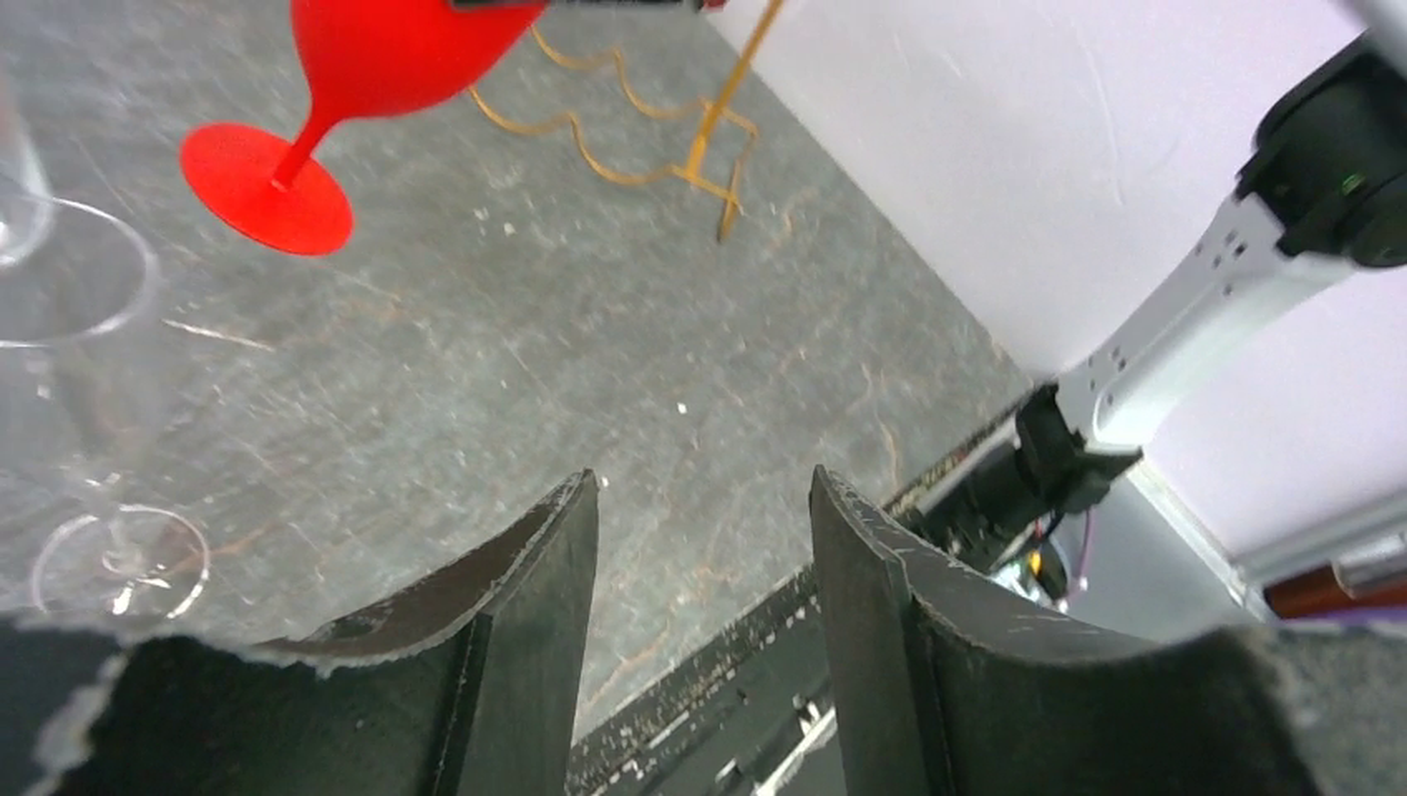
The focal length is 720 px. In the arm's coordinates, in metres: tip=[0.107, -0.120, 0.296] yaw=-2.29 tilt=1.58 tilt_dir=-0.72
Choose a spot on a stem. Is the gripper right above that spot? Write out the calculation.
Stem: pixel (319, 123)
Going straight down, the gripper lands at: (448, 782)
Gap right in the picture ≈ -0.130 m
Gap up in the picture ≈ 0.189 m
Picture right, in the arm's axes = (cos(yaw), sin(yaw)) = (cos(-2.29), sin(-2.29)) = (-0.659, -0.752)
Picture up, in the arm's axes = (-sin(yaw), cos(yaw)) = (0.752, -0.659)
Move = gap right × picture right + gap up × picture up = -0.130 × (-0.659, -0.752) + 0.189 × (0.752, -0.659) = (0.228, -0.027) m
New position = tip + move = (0.107, -0.120) + (0.228, -0.027) = (0.335, -0.147) m
Distance to move = √(0.228² + (-0.027)²) = 0.230 m
Lined up (within 0.02 m)? 0.230 ≥ 0.02, so no
